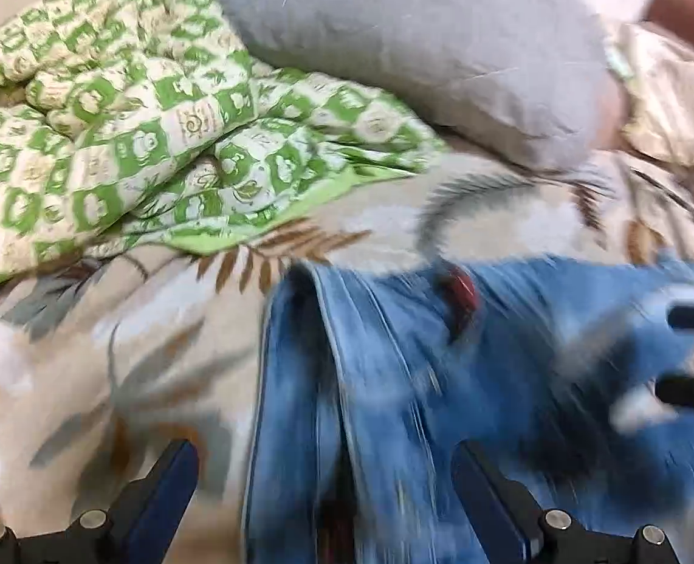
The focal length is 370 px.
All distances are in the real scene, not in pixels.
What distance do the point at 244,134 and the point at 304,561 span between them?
0.334 m

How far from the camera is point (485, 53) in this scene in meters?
0.345

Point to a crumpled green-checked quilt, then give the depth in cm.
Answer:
(93, 132), 24.6 cm

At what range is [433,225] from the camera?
0.344 meters

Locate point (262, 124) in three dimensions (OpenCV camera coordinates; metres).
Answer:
(-0.079, -0.158, 0.337)

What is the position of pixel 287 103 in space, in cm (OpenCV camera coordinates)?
(-5.7, -18.9, 35.3)

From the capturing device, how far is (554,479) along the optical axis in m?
0.173

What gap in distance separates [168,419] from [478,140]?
460 mm

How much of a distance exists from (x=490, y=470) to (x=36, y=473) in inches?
10.59

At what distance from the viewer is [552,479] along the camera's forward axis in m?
0.173

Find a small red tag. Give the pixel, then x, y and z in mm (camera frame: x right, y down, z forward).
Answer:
[460,290], at (75, 4, 240)

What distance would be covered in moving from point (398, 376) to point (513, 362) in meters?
0.076

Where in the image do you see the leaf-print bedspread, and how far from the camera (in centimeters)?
(39,387), 19.9 centimeters

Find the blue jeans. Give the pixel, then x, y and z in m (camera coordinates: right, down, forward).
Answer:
[384,412], at (0.020, 0.066, 0.182)

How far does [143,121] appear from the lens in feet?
0.806

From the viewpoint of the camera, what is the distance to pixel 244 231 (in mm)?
304

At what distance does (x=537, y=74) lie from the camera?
0.355 meters

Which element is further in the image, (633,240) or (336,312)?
(633,240)

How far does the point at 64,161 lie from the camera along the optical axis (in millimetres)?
240

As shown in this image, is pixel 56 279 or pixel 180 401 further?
pixel 56 279

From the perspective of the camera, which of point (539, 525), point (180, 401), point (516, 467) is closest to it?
point (539, 525)
